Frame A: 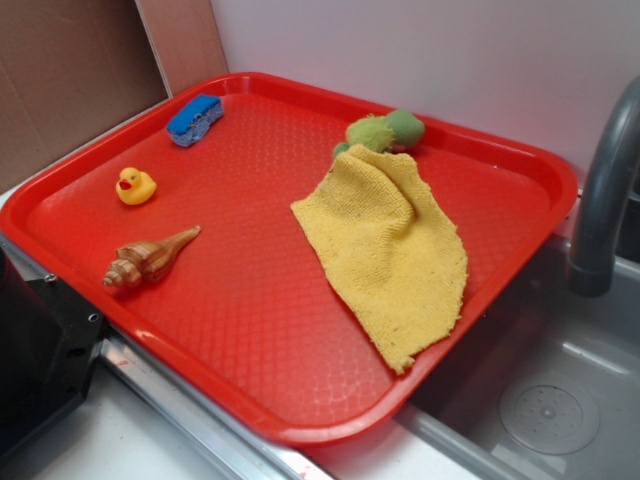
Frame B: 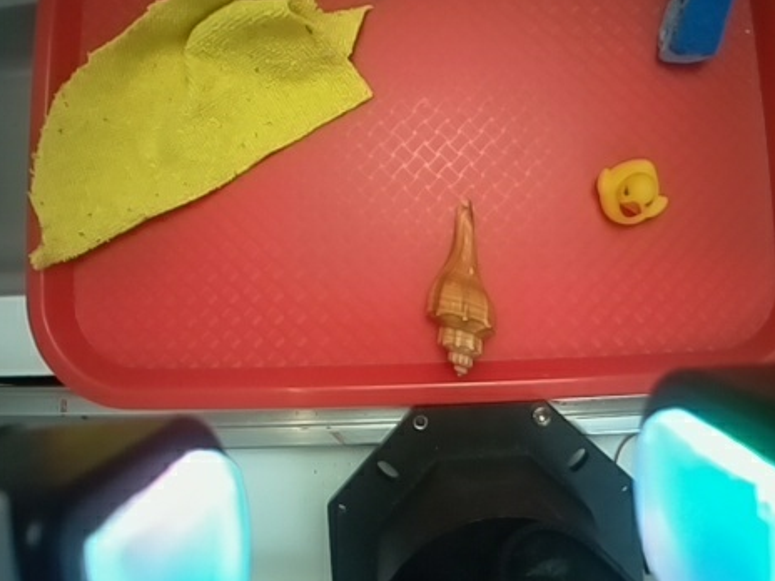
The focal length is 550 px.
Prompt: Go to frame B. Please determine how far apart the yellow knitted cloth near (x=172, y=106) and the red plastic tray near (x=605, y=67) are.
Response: approximately 246 millimetres

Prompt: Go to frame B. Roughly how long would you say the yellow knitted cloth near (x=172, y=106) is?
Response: approximately 187 millimetres

